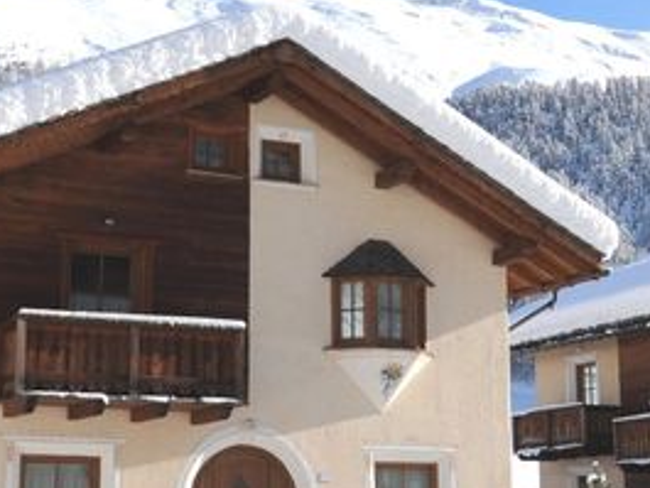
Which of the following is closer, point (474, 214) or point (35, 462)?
point (35, 462)

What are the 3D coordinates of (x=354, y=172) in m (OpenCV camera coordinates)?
(0.45, -1.07, 22.69)

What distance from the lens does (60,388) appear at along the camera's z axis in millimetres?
18816

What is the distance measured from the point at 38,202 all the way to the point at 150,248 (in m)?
1.70

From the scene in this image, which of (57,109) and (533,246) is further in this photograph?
(533,246)

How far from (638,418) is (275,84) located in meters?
14.1

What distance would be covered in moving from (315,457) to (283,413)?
2.55 feet

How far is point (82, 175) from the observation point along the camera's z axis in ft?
67.5

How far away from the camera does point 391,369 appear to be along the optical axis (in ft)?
71.6

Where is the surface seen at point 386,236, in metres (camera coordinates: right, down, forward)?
(0.93, -0.11, 22.67)

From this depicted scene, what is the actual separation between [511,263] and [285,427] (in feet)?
17.2

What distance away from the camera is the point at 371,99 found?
71.8ft

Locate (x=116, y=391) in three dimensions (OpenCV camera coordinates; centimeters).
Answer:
(-265, 187, 1924)

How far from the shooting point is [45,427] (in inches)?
778

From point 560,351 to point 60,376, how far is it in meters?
21.5

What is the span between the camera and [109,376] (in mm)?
19258

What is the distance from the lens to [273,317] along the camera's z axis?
2154 centimetres

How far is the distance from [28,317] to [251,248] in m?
4.04

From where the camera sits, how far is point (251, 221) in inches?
856

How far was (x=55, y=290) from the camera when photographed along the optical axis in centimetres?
2013
